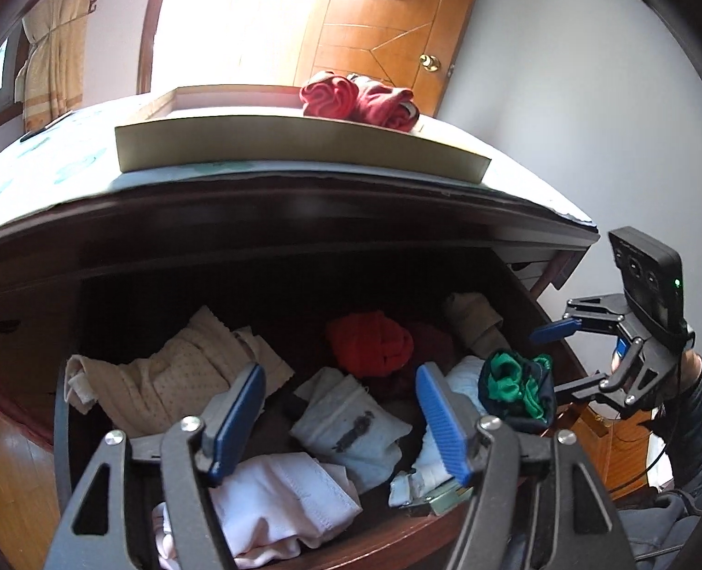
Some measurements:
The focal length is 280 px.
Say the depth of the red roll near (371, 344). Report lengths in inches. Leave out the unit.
8.7
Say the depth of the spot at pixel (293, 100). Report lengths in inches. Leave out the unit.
13.0
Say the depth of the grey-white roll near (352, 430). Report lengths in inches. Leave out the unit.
6.6
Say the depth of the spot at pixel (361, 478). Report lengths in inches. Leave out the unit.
6.1
